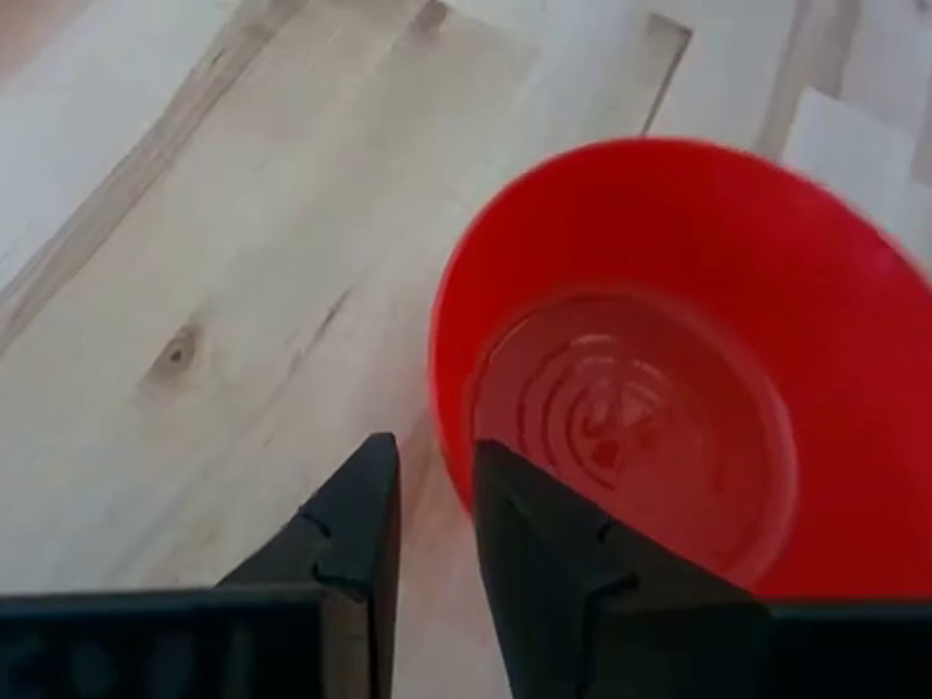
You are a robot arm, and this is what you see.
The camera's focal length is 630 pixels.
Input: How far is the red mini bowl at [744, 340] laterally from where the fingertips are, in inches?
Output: Should be 3.5 inches right.
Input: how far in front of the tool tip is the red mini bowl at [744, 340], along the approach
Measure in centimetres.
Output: Approx. 6.7 centimetres.
